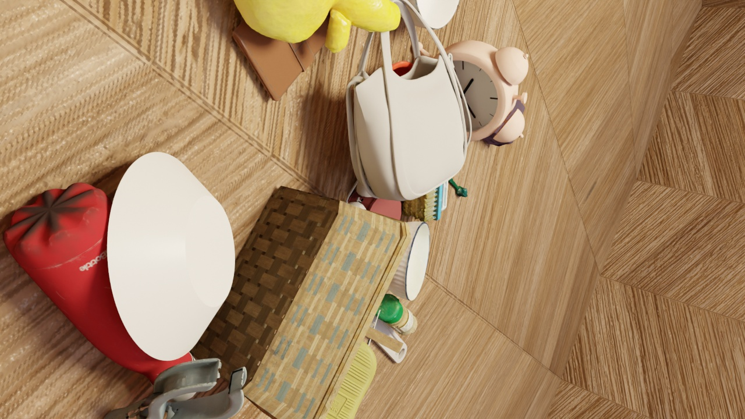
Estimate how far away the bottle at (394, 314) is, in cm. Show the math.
Edges: (380, 303), (416, 327)
Physical size across the view ≈ 6.8 cm
Apparent size = √((416 − 380)² + (327 − 303)²) = 43 px
Focal length ≈ 530 px
Distance = focal length × physical size ÷ apparent size = 530 × 6.8 ÷ 43 = 83.8 cm
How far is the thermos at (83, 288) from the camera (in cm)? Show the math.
Edges: (44, 191), (153, 382)
Physical size across the view ≈ 18.5 cm
Apparent size = √((153 − 44)² + (382 − 191)²) = 220 px
Distance = focal length × physical size ÷ apparent size = 530 × 18.5 ÷ 220 = 44.6 cm
